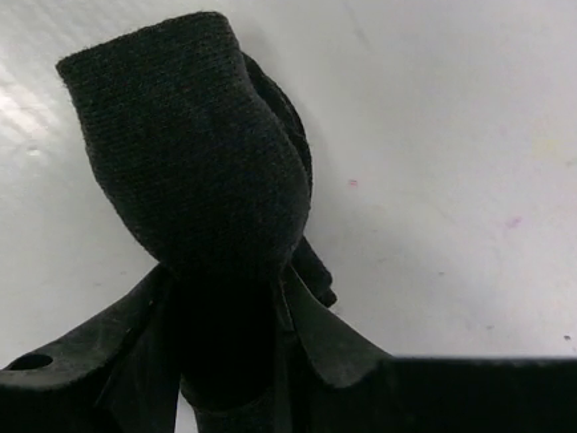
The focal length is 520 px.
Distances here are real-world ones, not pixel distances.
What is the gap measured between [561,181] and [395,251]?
5.9 cm

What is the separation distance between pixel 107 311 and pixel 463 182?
118mm

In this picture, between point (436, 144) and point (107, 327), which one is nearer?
point (107, 327)

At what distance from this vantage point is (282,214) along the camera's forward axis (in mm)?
119

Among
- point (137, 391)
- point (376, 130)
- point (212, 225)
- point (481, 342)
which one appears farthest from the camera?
point (481, 342)

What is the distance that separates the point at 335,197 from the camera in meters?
0.162

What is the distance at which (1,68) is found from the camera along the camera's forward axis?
0.433 feet

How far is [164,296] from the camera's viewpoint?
107 millimetres

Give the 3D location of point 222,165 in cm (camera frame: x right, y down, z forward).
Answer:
(-1.4, -1.1, 11.1)

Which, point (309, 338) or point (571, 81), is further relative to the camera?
point (571, 81)

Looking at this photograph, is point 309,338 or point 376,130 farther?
point 376,130

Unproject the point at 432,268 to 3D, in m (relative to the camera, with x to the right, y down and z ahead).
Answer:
(0.047, 0.017, 0.176)

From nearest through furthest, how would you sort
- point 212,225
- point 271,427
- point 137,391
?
point 137,391, point 212,225, point 271,427

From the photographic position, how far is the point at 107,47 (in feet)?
0.338

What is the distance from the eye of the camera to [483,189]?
172 millimetres

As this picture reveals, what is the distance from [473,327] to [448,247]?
32 millimetres

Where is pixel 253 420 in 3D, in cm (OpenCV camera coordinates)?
(-0.9, 5.1, 13.2)

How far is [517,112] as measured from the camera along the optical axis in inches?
6.56

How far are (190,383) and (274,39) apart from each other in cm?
9.5

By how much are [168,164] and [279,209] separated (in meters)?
0.027

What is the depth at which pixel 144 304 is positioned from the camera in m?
0.101

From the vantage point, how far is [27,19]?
13.0 centimetres

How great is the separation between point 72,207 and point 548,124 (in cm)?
14.8
